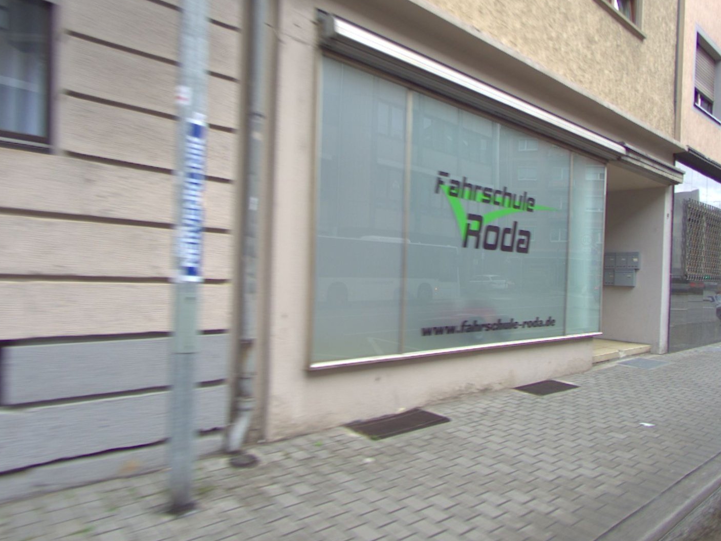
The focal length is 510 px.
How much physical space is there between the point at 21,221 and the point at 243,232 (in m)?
1.48

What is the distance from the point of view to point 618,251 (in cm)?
1020

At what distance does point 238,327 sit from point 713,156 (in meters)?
11.2

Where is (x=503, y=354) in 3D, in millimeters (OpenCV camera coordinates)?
(1734, 992, 6186)

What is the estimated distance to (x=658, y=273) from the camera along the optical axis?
971 cm

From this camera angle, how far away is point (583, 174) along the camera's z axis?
7.58 m

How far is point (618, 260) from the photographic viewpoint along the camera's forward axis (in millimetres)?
10179

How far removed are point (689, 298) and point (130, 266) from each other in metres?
10.7

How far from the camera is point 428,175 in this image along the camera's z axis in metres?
5.57

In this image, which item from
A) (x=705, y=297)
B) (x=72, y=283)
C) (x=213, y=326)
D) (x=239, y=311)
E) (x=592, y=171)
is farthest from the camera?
(x=705, y=297)

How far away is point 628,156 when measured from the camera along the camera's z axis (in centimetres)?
783

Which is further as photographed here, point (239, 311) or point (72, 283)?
point (239, 311)

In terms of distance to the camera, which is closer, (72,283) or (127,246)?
(72,283)

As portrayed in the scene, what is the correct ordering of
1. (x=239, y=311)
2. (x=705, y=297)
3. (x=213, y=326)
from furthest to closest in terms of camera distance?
1. (x=705, y=297)
2. (x=239, y=311)
3. (x=213, y=326)

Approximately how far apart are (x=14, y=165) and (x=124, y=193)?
2.00 ft

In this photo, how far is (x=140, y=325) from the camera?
3351 millimetres

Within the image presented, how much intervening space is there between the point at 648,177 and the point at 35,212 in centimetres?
954

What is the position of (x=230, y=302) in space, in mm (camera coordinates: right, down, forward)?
(-979, 233, 3794)

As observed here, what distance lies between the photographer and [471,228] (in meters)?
5.61

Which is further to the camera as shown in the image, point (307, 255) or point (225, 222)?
point (307, 255)

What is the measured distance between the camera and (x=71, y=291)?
3087 millimetres

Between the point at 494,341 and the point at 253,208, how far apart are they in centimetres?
338

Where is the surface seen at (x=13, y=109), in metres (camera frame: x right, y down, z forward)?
(-2.31, -1.03, 3.37)
